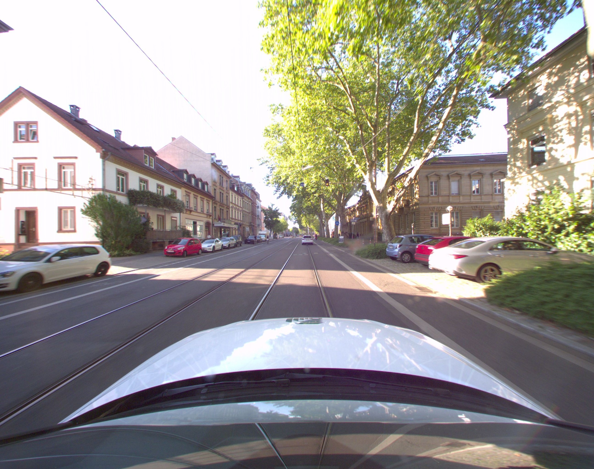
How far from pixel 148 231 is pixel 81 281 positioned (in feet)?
41.2

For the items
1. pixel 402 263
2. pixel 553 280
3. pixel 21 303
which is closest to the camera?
pixel 553 280

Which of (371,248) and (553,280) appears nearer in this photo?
(553,280)

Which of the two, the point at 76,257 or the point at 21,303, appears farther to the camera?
the point at 76,257

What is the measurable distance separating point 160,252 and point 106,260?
12049 mm

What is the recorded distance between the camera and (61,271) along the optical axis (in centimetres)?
834

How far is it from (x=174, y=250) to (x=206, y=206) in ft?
69.8

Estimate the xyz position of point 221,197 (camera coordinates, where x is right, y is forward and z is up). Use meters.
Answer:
(-16.03, 44.69, 7.06)

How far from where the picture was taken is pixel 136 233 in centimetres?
1889

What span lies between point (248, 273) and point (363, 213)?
170ft

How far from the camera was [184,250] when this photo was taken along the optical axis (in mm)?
18029

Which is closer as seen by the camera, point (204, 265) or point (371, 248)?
point (204, 265)

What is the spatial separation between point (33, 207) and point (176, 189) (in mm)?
12434

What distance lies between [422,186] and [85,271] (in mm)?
33590

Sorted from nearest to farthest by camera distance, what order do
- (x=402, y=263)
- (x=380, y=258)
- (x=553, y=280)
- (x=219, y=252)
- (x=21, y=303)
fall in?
(x=553, y=280) → (x=21, y=303) → (x=402, y=263) → (x=380, y=258) → (x=219, y=252)

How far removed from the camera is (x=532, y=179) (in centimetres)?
1584

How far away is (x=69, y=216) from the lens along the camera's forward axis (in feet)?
57.0

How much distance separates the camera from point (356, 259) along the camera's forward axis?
544 inches

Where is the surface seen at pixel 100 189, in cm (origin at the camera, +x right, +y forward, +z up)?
(-1560, 1727, 333)

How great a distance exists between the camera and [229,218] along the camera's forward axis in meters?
49.8

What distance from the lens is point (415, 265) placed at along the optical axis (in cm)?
1046

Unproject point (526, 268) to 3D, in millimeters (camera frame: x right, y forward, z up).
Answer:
(5185, 5107, -806)

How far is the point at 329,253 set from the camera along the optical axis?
17.5 m
